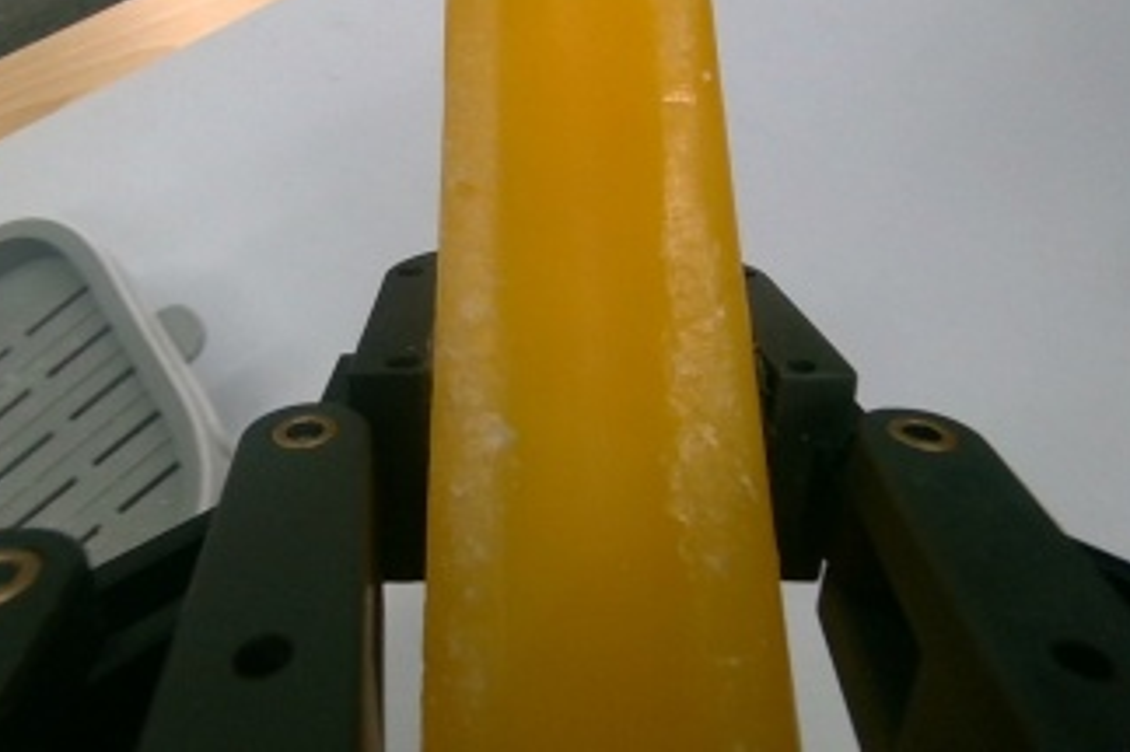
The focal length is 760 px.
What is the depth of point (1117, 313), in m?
0.279
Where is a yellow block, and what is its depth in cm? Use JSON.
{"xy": [606, 648], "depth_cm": 6.7}
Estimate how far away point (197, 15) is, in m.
0.344
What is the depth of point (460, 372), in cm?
7.7
